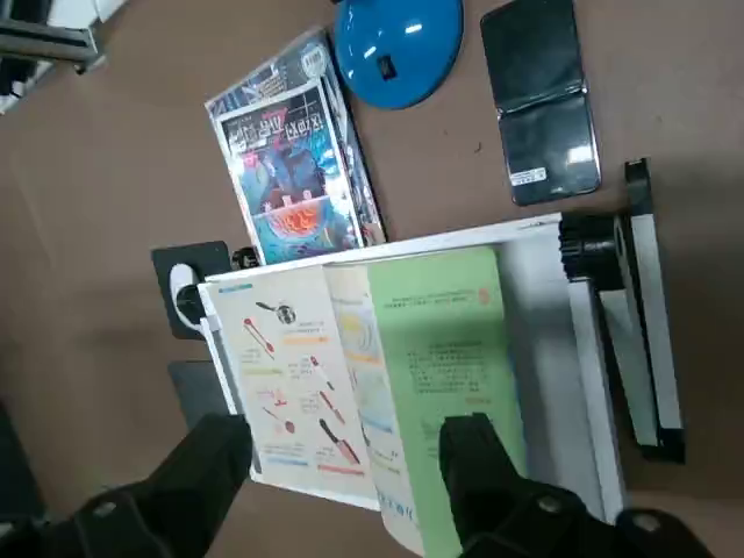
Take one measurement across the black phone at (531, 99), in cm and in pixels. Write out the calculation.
Real size ~ 7.3 cm
Endpoints: (496, 106), (587, 90)
Apparent size = sqrt((587 - 496)**2 + (106 - 90)**2) = 92 px
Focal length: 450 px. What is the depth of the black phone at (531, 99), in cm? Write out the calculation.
Distance from the camera = focal length * real size / apparent size = 450 * 7.3 / 92 = 35.7 cm
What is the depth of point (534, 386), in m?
0.33
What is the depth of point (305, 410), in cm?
46.1
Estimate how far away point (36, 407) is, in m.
1.36
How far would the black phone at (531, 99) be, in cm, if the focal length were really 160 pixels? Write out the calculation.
Distance from the camera = focal length * real size / apparent size = 160 * 7.3 / 92 = 12.7 cm
